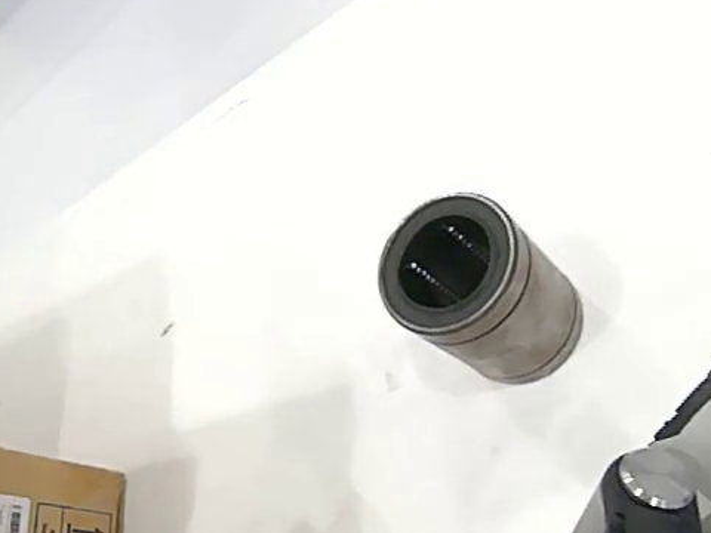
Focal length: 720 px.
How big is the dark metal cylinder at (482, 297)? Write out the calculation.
True size ≈ 8.1 cm
Edge pixels: (404, 220), (554, 369)
Apparent size = √((554 − 404)² + (369 − 220)²) = 211 px
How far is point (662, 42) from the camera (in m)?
0.30
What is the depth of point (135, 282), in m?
0.46
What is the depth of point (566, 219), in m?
0.30
